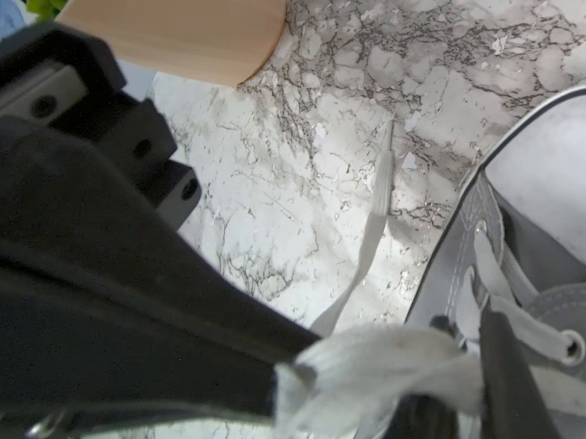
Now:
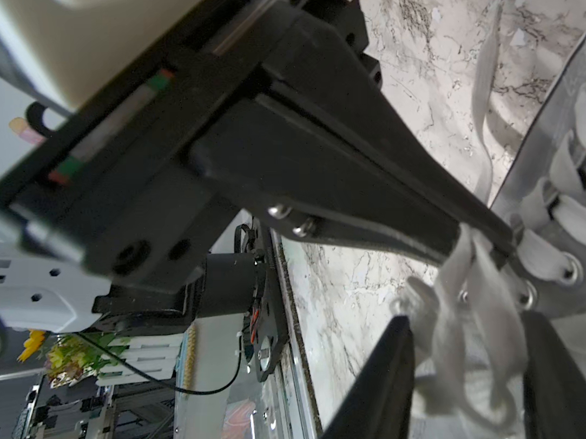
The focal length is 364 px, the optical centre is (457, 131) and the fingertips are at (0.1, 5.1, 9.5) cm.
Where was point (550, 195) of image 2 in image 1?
[459, 340]
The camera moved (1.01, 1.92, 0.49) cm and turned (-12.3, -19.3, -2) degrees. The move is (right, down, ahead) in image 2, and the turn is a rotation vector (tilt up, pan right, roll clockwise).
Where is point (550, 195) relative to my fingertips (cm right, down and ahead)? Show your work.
In image 1: (459, 340)
Lens distortion: small, but non-square pixels can throw off triangulation
Depth by eye ≈ 11.5 cm
Right of the camera = (x − centre x) × depth ÷ focal length = (550 − 457) × 11.5 ÷ 364 = 2.9 cm
Down from the camera = (y − centre y) × depth ÷ focal length = (195 − 131) × 11.5 ÷ 364 = 2.0 cm
Offset = (right, down, depth) − fingertips = (2.9, 2.0, 11.5) − (0.1, 5.1, 9.5) = (2.8, -3.1, 2.0) cm
Would the fingertips close on that exact spot? no
